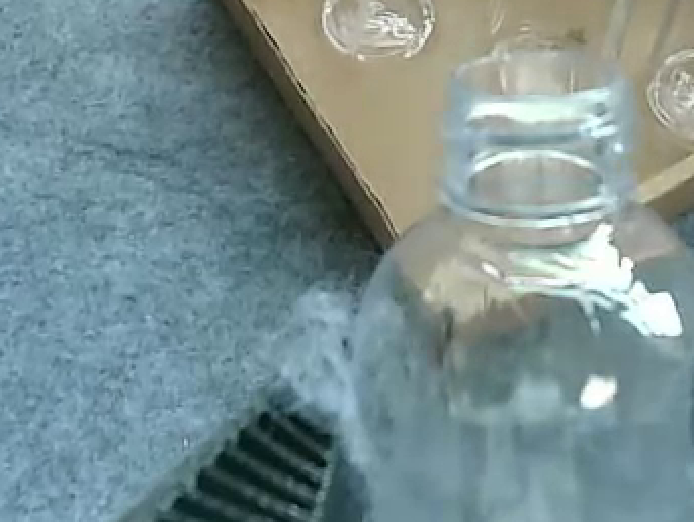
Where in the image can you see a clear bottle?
(529, 189)

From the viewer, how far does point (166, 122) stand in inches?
11.28

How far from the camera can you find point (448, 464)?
11.0 cm

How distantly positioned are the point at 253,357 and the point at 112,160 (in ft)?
0.253

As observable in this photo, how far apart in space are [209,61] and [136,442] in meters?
0.121

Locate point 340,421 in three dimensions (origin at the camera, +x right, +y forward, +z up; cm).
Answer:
(-0.1, 11.4, -2.0)

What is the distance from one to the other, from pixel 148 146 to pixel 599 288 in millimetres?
201

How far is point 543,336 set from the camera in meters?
0.106

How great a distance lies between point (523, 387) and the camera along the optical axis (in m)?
0.106

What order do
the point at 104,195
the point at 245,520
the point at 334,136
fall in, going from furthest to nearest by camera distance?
the point at 104,195
the point at 334,136
the point at 245,520

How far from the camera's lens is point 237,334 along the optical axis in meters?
0.256

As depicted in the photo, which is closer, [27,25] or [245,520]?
[245,520]

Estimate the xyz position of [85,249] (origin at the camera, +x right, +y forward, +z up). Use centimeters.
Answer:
(-7.3, 27.0, 0.4)

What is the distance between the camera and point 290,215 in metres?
0.271

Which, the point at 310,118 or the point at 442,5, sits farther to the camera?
the point at 442,5

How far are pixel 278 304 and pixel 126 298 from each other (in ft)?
0.136

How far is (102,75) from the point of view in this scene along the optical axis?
295 millimetres

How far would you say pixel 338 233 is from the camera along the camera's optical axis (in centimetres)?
26.7
